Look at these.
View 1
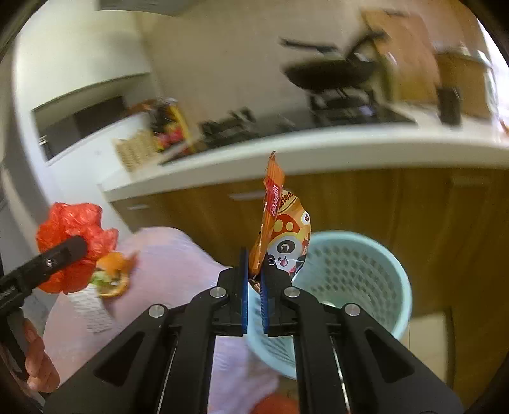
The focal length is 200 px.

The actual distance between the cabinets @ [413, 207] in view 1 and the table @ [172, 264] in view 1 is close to 49.6cm.
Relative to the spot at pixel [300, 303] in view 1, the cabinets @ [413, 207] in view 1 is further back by 24.2cm.
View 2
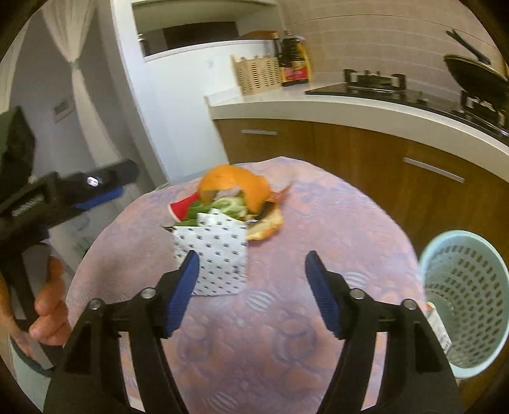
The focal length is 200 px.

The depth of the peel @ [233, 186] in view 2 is 22.9cm.
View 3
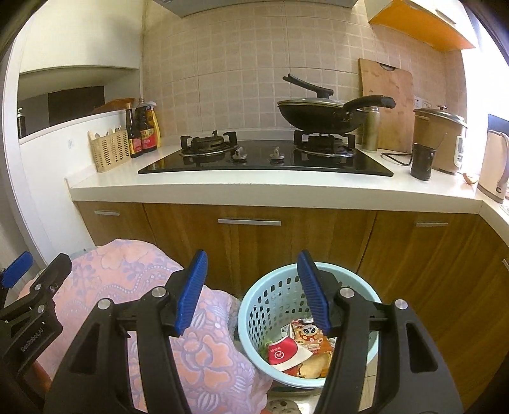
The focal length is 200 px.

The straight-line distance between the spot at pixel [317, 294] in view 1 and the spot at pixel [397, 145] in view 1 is 37.3cm.
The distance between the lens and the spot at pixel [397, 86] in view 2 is 40.0cm.
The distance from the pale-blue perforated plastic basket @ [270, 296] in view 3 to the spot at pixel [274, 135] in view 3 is 72.1cm.
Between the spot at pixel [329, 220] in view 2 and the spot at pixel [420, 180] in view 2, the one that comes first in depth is the spot at pixel [329, 220] in view 2.
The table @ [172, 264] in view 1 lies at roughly 32.6cm from the camera.
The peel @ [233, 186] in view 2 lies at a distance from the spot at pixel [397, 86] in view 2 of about 61.9cm.
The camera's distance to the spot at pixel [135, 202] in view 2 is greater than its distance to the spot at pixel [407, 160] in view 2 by 12.3cm.
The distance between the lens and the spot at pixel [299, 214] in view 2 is 26.5cm.
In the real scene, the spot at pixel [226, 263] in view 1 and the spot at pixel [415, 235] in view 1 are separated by 57.9cm, point to point.
